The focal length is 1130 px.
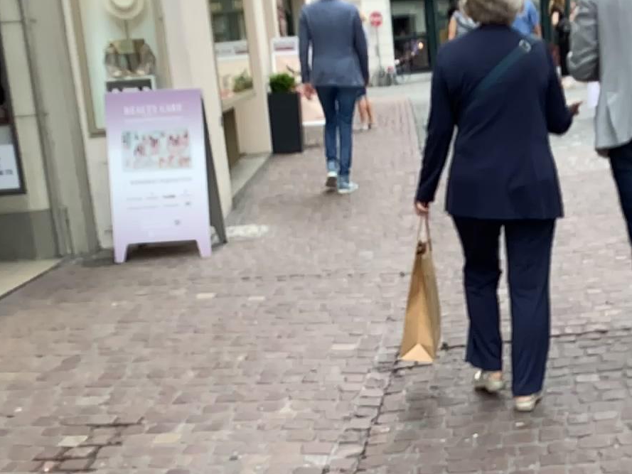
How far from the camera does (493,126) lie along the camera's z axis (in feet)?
12.5

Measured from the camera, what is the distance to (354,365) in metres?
4.86

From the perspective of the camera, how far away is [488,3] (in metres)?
3.74

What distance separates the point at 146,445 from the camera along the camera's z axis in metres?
4.18

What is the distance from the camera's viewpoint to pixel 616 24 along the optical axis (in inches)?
149

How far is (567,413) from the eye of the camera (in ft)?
12.9

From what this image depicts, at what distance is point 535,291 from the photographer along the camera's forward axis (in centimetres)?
398
